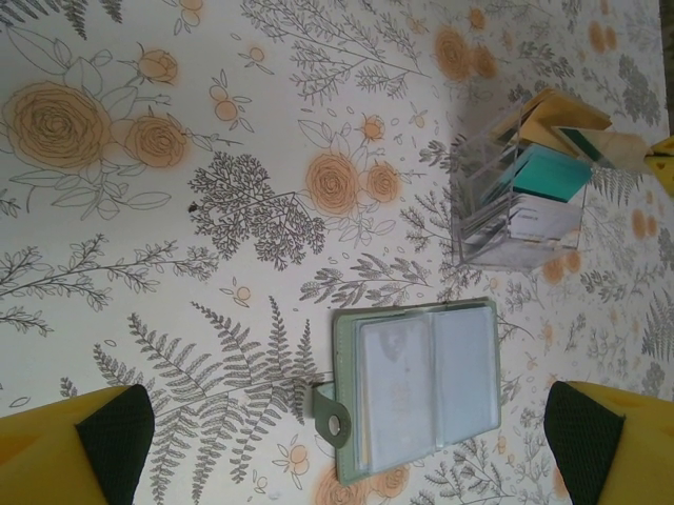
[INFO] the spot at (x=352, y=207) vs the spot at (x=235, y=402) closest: The spot at (x=235, y=402)
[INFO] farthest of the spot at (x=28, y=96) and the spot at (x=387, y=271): The spot at (x=387, y=271)
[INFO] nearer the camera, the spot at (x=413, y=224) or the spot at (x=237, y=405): The spot at (x=237, y=405)
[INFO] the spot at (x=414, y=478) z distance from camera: 0.285 meters
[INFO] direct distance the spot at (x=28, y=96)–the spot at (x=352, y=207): 0.176 meters
